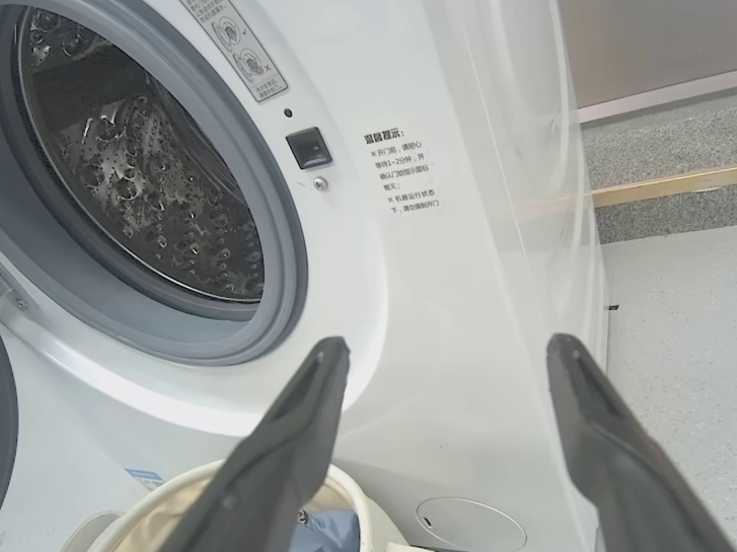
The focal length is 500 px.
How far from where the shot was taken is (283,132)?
0.31 metres

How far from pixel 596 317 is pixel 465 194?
0.44m

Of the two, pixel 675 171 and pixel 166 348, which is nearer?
pixel 166 348

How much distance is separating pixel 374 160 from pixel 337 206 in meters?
0.06

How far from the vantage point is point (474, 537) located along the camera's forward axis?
49.8 cm

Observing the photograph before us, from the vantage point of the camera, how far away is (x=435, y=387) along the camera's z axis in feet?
1.23

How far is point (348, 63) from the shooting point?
25.1 centimetres

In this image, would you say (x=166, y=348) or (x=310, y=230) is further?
(x=166, y=348)

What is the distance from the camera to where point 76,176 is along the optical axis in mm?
555

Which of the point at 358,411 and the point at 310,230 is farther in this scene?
the point at 358,411

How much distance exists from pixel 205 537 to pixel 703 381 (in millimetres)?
726

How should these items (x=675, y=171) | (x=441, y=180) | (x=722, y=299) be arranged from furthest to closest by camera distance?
(x=675, y=171) → (x=722, y=299) → (x=441, y=180)

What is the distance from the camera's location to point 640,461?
68mm

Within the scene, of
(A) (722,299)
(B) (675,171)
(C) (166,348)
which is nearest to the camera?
(C) (166,348)

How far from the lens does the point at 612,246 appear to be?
908 mm

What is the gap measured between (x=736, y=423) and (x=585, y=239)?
29.3cm

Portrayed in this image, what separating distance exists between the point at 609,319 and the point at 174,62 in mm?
707

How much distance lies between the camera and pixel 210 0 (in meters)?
0.28

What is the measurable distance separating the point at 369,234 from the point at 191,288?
31.1 cm

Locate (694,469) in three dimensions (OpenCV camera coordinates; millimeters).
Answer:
(374, 225, 524)

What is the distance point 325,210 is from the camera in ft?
1.11

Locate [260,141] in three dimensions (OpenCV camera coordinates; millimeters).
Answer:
(-67, -84, 327)

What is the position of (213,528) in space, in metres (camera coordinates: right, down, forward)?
(-0.020, 0.033, 0.068)
